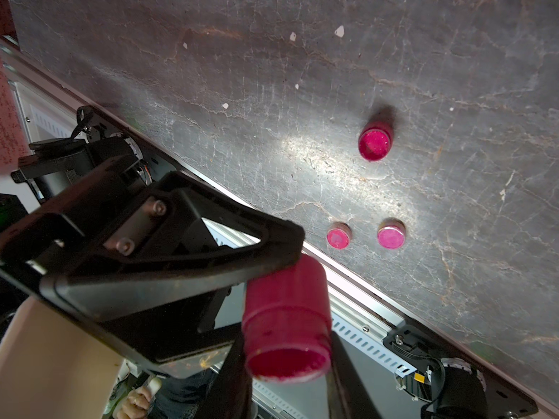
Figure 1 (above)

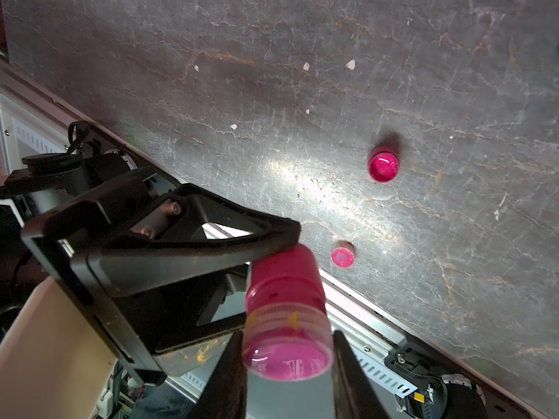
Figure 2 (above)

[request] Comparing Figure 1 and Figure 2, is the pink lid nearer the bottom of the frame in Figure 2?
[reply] no
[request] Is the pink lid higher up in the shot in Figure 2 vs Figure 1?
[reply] yes
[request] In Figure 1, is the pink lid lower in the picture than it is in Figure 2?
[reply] yes
